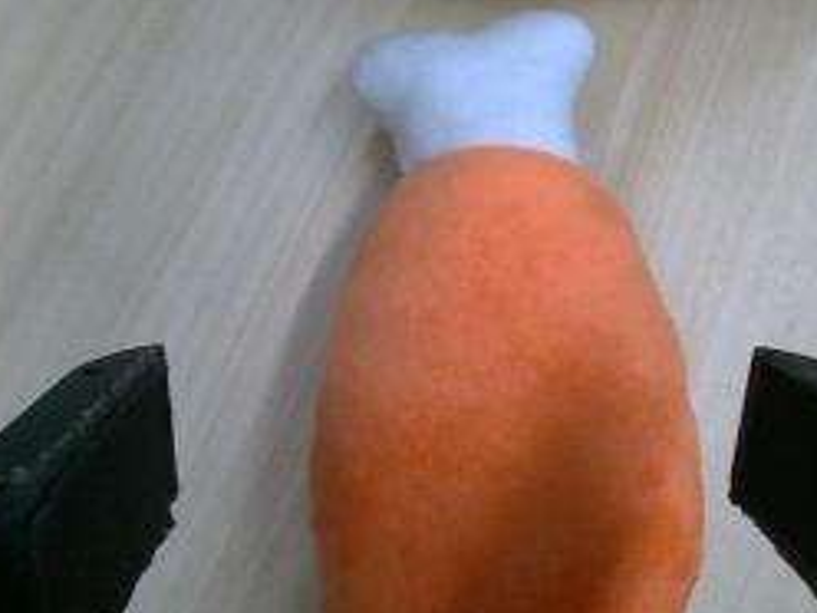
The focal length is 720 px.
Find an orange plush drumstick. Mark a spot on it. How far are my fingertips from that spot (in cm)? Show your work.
Where the fingertips would meet: at (453, 387), depth: about 11.4 cm
Orange plush drumstick: at (508, 439), depth: about 12.1 cm
Forward = object depth - fingertip depth = 12.1 - 11.4 = 0.7 cm
Right of the fingertips: about 1.0 cm
Down from the fingertips: about 0.9 cm
Straight-line distance = sqrt(forward^2 + right^2 + down^2) = sqrt(0.7^2 + 1.0^2 + 0.9^2) = 1.5 cm
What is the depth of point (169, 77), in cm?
18.5
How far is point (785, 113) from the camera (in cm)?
18.4
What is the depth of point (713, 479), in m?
0.169
